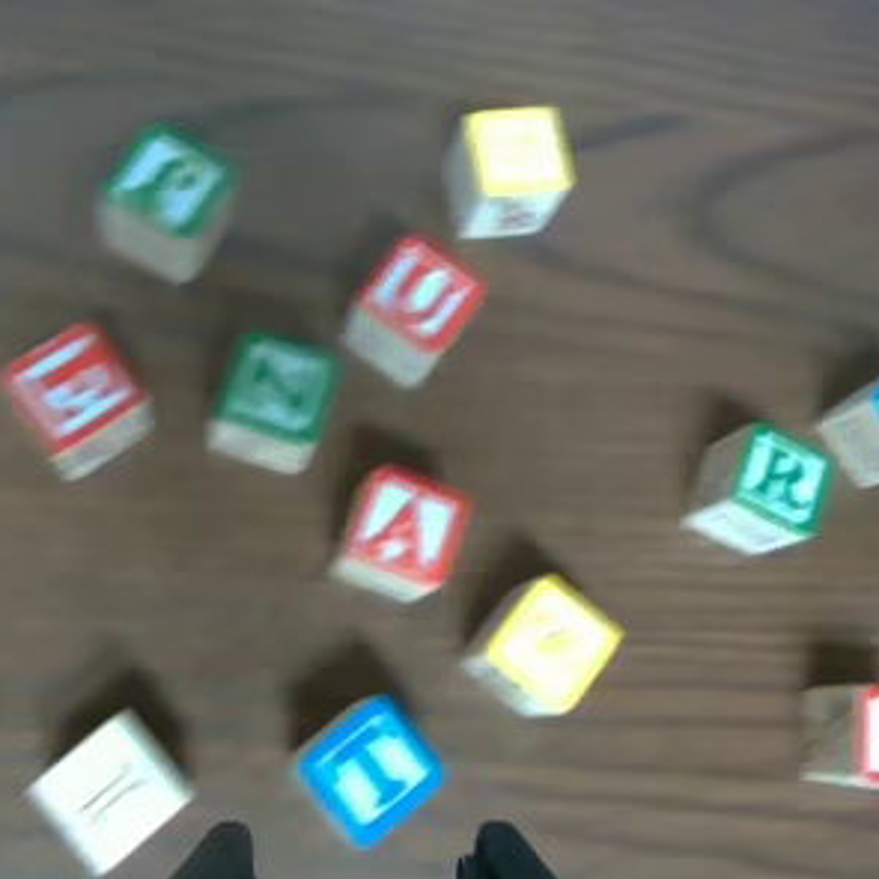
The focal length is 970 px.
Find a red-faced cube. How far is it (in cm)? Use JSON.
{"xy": [70, 385], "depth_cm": 27.4}
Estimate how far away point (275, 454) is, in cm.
29.6
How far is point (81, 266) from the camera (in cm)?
31.3
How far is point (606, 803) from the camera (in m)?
0.307
